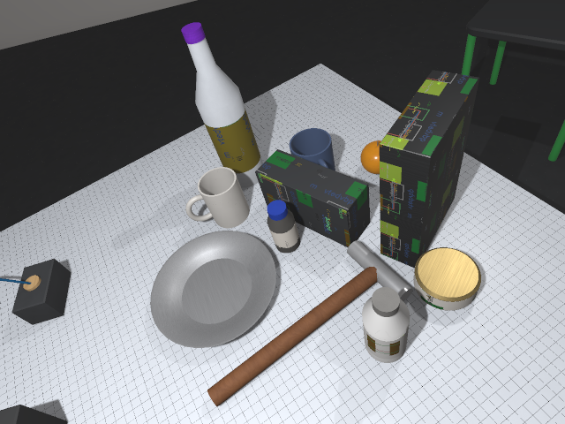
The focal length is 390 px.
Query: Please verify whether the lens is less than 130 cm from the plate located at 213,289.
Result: yes
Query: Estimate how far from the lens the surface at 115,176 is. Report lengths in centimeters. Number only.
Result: 86.7
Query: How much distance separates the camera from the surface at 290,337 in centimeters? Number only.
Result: 52.6
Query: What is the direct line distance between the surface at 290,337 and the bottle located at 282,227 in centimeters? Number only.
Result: 16.2
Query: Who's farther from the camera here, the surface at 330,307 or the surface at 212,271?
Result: surface at 212,271
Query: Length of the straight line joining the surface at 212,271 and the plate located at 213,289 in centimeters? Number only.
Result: 3.4
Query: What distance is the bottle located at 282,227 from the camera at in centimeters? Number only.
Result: 59.3
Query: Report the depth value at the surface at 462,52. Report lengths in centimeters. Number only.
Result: 204.3
